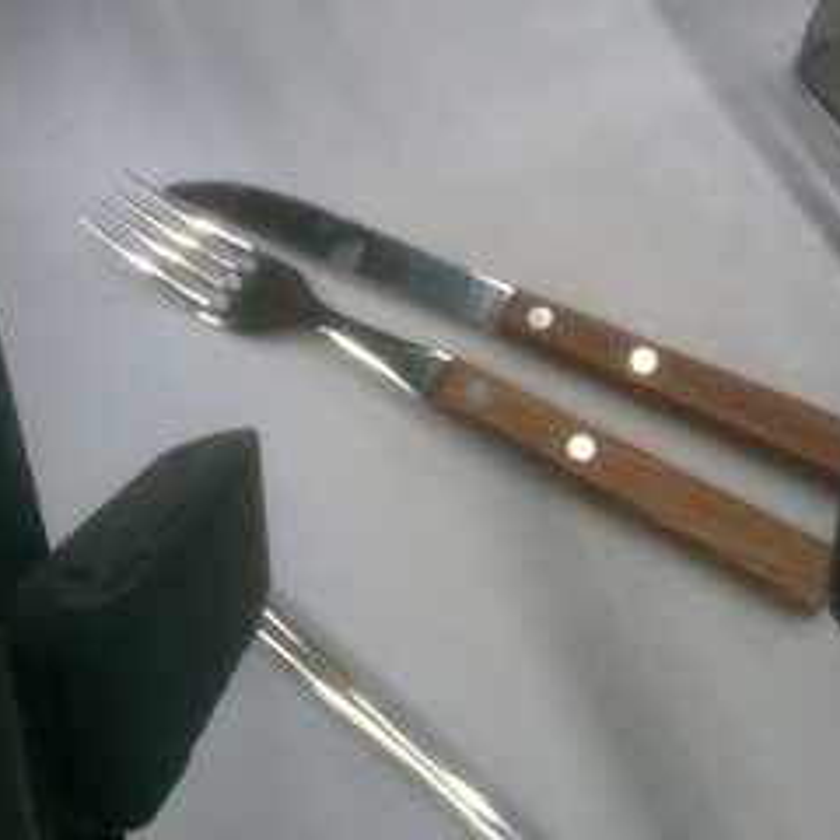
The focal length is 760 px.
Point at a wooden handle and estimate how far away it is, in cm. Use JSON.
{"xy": [750, 544], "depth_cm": 16.5}
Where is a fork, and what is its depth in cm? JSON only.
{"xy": [236, 285], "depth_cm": 20.7}
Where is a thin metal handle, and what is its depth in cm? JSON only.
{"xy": [285, 638], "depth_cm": 17.5}
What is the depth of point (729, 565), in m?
0.165
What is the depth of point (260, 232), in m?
0.212
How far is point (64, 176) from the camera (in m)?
0.224
